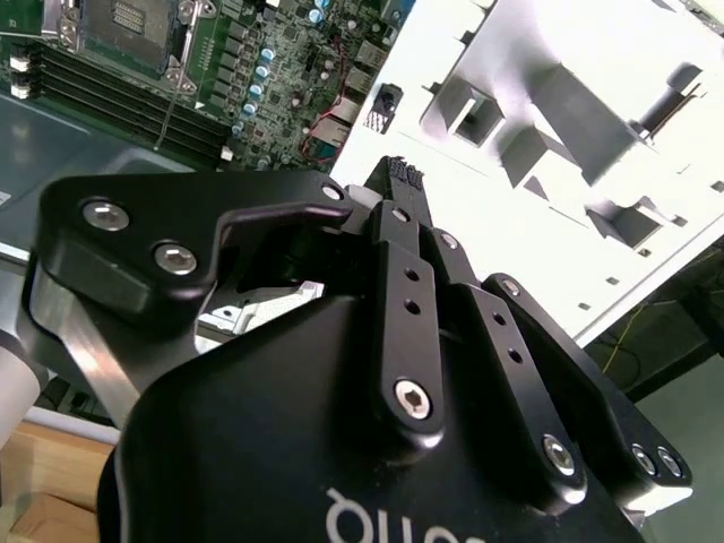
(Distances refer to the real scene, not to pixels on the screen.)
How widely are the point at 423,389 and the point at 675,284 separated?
5.652ft

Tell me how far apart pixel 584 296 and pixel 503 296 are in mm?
388

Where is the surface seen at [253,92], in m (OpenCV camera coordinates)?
(-0.074, -0.125, 0.314)

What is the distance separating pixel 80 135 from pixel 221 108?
0.359 feet

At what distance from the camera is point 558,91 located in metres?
0.304

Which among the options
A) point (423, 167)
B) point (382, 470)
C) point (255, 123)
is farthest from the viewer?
point (423, 167)

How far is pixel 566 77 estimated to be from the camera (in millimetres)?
304

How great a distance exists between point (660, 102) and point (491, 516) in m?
0.367

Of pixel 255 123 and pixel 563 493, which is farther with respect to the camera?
pixel 255 123

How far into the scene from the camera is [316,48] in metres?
0.296

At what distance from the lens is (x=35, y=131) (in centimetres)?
31.5

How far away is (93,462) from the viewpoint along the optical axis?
3.242ft

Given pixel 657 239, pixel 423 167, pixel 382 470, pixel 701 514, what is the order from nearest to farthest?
1. pixel 382 470
2. pixel 423 167
3. pixel 657 239
4. pixel 701 514

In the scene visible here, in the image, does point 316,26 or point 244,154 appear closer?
point 316,26

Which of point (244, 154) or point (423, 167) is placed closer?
point (244, 154)

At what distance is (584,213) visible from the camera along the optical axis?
1.289ft

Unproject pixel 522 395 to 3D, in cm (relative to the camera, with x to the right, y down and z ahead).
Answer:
(3.0, 2.3, 8.4)

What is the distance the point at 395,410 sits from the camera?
0.218 feet

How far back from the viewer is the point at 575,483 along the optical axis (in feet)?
0.235

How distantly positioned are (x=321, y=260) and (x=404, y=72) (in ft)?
0.301

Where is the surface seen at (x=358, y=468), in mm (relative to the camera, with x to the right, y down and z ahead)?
(0, 29, 64)

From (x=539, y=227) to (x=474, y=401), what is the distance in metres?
0.356

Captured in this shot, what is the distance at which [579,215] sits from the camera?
395mm
